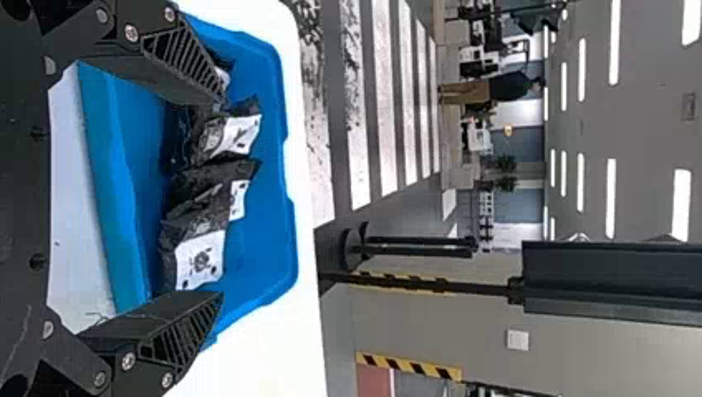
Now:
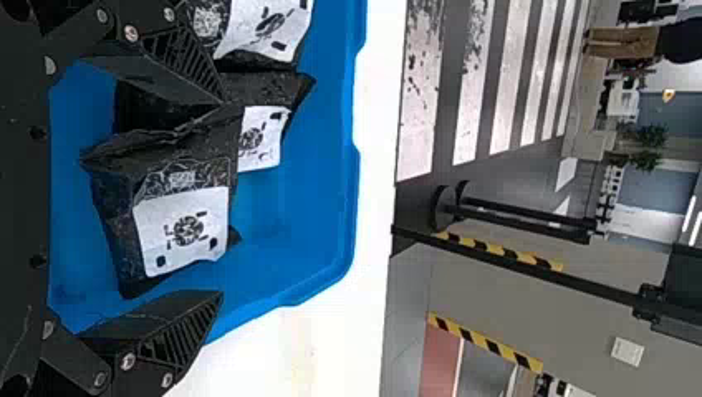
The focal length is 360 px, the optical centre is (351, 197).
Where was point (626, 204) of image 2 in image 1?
[501, 222]
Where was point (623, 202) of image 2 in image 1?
[498, 221]
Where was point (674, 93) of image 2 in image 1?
[512, 129]
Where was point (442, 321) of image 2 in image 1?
[370, 357]
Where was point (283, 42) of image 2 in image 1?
[244, 142]
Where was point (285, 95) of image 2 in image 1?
[246, 172]
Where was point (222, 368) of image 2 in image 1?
[215, 371]
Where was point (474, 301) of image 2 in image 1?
[394, 330]
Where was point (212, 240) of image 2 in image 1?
[213, 268]
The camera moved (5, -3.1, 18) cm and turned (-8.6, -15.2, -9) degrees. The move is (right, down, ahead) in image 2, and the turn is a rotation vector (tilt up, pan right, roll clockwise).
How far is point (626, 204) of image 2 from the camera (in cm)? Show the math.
Same point in image 1: (501, 222)
Lens distortion: small
With the camera's turn undone = (501, 222) rotated by (8.6, 15.2, 9) degrees = (626, 203)
Parallax in y = 203 - 204 = -1 px, too small to triangulate
Depth by eye ≈ 950.9 cm
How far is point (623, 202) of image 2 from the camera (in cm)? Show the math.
Same point in image 1: (498, 221)
Lens distortion: small
With the camera's turn undone = (498, 221) rotated by (8.6, 15.2, 9) degrees = (623, 201)
Parallax in y = 201 - 202 = -1 px, too small to triangulate
Depth by eye ≈ 956.0 cm
